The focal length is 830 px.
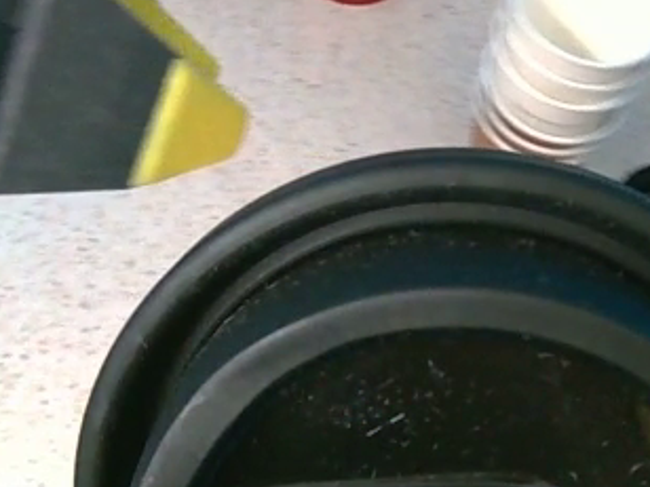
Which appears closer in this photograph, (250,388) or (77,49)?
(250,388)

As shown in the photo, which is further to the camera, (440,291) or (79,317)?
(79,317)

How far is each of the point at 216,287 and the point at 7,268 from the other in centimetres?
48.0

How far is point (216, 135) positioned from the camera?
0.24 m

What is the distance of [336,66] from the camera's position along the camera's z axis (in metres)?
0.61

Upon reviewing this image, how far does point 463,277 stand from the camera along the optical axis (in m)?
0.07

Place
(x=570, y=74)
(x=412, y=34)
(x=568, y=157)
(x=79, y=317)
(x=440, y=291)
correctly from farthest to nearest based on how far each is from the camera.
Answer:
(x=412, y=34)
(x=79, y=317)
(x=568, y=157)
(x=570, y=74)
(x=440, y=291)

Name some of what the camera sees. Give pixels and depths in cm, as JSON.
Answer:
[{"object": "takeout coffee", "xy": [456, 477], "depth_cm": 8.0}]

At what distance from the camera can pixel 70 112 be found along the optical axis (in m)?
0.21

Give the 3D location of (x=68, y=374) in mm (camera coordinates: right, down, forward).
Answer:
(-149, 78, 509)

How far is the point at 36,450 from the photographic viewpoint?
49.0cm

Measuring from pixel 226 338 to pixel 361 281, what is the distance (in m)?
0.01

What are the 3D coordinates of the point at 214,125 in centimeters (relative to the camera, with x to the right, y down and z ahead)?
(-2.9, -3.2, 23.4)

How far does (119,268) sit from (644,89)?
0.40 m

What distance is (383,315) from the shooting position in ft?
0.24

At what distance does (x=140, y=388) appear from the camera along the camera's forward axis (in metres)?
0.09

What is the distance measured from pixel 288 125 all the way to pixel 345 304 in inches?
20.48

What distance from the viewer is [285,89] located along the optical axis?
598 millimetres
